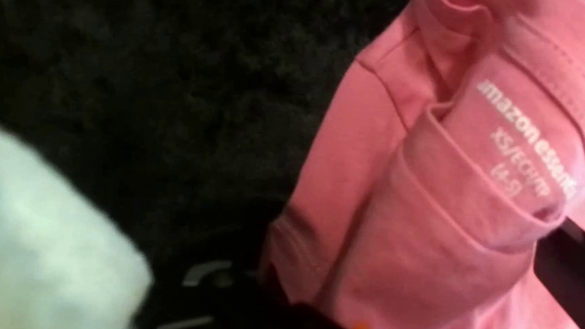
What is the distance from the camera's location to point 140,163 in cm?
15.3

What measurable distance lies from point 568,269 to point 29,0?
0.560 feet

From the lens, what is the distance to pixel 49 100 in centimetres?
14.7

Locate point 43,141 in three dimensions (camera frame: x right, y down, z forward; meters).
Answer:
(-0.071, -0.007, 0.146)

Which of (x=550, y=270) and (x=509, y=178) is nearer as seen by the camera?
(x=509, y=178)

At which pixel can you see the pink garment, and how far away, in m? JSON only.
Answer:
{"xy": [445, 206], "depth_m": 0.118}

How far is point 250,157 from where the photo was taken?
16.2cm

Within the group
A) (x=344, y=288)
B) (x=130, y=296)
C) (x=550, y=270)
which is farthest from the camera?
(x=550, y=270)

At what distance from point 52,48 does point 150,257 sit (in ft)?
0.221

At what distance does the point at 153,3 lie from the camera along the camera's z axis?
0.505 ft

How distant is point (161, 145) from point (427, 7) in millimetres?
93

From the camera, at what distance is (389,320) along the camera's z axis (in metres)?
0.126

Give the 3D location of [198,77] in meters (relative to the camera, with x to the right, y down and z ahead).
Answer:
(-0.029, -0.027, 0.158)

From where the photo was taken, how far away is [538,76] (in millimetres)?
118

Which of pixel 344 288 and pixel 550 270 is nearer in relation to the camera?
pixel 344 288

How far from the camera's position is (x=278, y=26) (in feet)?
0.539

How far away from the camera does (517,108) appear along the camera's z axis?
0.116 m

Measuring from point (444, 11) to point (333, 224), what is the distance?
72 mm
